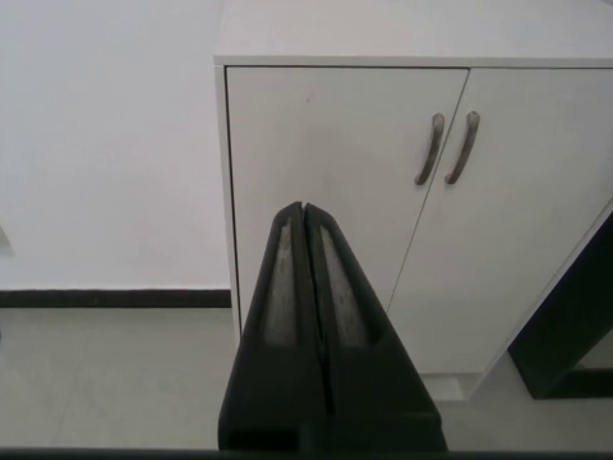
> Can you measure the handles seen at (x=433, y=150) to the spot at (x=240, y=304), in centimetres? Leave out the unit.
39.7
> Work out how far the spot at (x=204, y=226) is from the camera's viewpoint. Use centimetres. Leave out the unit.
99.1
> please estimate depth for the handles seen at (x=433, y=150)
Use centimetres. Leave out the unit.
52.8
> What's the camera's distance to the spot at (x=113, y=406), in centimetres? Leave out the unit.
96.4
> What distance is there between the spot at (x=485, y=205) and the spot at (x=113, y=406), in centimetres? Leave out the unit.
93.0
